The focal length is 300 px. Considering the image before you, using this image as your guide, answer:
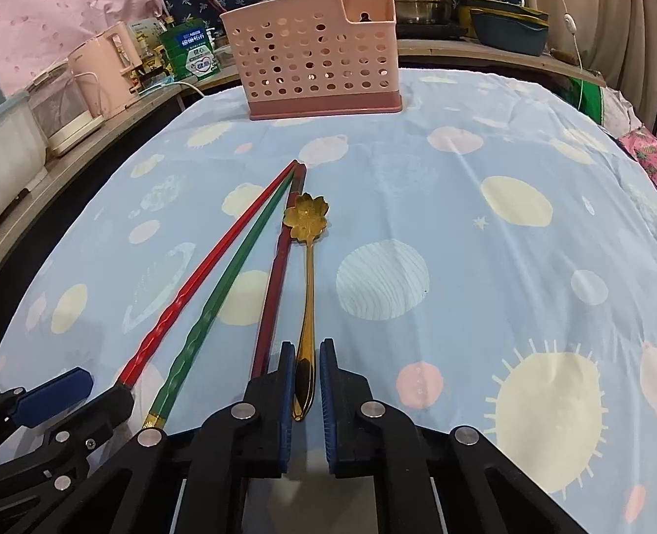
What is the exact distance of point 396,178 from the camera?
20.0 centimetres

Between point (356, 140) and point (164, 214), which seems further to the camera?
point (356, 140)

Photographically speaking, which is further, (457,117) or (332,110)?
(332,110)

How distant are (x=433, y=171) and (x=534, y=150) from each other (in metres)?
0.111

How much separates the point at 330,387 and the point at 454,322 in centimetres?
6.7

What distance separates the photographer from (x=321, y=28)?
24.0cm

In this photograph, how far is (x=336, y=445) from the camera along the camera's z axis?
0.067 metres

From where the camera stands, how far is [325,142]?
0.253 metres

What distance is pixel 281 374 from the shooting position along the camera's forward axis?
0.096 meters

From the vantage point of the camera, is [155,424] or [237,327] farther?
[237,327]

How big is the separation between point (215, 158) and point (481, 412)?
295mm

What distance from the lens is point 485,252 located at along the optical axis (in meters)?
0.148

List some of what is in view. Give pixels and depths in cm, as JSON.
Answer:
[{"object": "holder", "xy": [312, 55], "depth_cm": 26.3}, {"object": "chopsticks", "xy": [230, 273], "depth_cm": 16.4}]

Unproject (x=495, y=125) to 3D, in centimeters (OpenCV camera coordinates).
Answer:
(16.7, -14.0, 24.5)

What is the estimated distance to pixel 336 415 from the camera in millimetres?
77

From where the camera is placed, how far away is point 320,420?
0.106 m

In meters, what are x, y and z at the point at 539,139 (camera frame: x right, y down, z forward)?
(0.205, -0.123, 0.222)

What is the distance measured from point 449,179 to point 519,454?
0.559 feet
